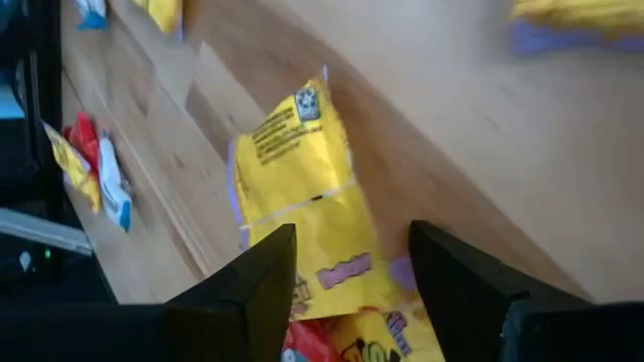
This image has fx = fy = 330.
Need depth of pixel (71, 121) from the camera. Use inches. Leave out the unit. -> 14
depth from camera for pixel (470, 115)
Use inches. Leave out the unit. -> 4
In terms of distance to the camera, which is greater: pixel (226, 286) or pixel (52, 116)? -> pixel (52, 116)
Give me the range from the camera to pixel (252, 241). Use inches. Leave out the unit. -> 6
Along the optical axis, what's the offset from pixel (547, 250) to pixel (167, 201), in inches? Leave out the unit. -> 6
Please estimate how far pixel (52, 116) lies from pixel (252, 241). Use inches. Leave out the unit. -> 15
Using depth, how far is pixel (71, 121) from pixel (226, 286), in inches? Leave out the unit. -> 16
